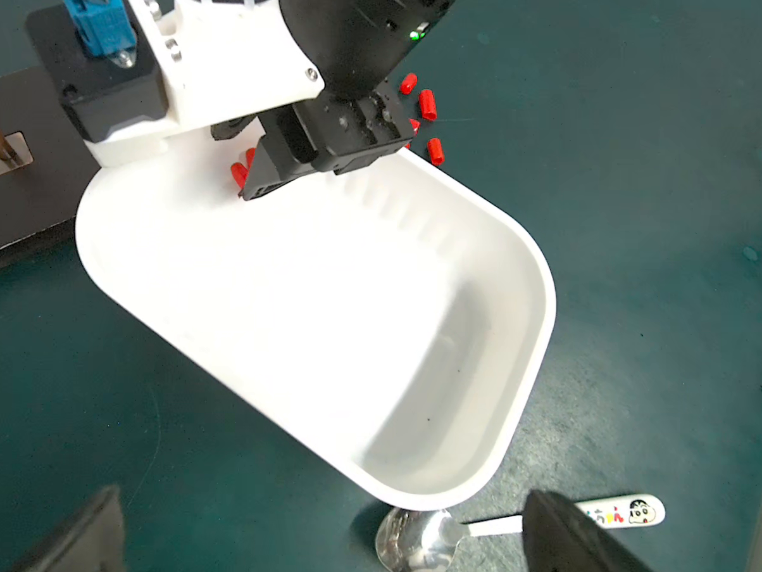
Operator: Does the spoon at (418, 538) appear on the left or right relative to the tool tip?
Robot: right
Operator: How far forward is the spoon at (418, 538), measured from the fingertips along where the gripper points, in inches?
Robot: 3.0
